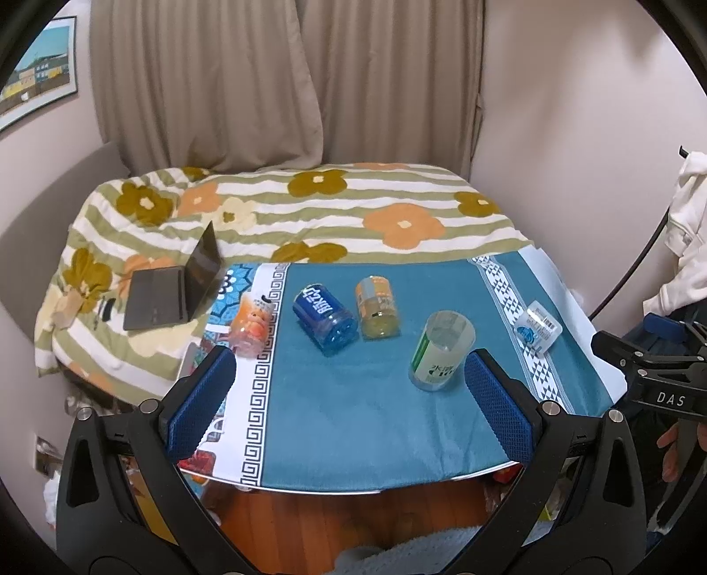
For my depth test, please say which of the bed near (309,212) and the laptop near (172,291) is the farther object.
Of the pair the bed near (309,212) and the laptop near (172,291), the one farther out is the bed.
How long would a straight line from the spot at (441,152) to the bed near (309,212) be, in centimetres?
The spot at (441,152) and the bed near (309,212) are 99.3 centimetres apart.
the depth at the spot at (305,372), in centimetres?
Along the camera's viewing axis, the spot at (305,372) is 36.9 centimetres out.
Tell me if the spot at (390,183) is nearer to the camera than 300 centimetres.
yes
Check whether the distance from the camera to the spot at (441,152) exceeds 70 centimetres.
yes
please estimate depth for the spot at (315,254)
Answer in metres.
The camera sees the spot at (315,254) at a depth of 0.850 metres.
